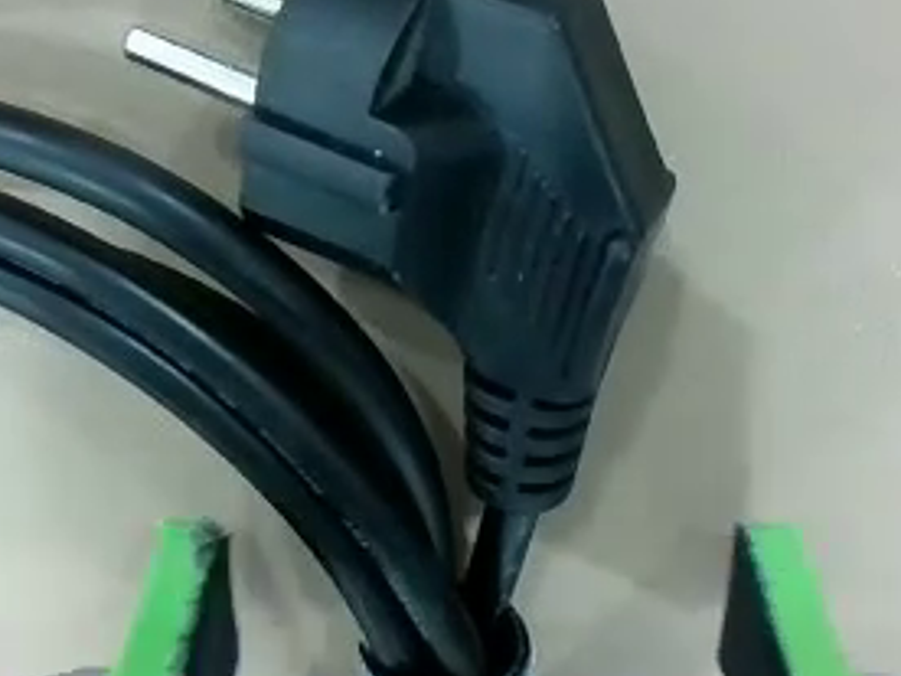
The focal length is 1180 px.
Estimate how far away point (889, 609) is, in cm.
15.7
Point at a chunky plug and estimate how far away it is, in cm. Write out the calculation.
Pixel: (448, 138)
Edge pixels: (351, 263), (614, 43)
Span in pixels = sqrt((614 - 351)**2 + (263 - 43)**2) = 343 px
True span ~ 3.2 cm
Depth = focal length * true span / span in pixels = 1180 * 3.2 / 343 = 11.0 cm
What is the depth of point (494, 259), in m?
0.11
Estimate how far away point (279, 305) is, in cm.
12.6
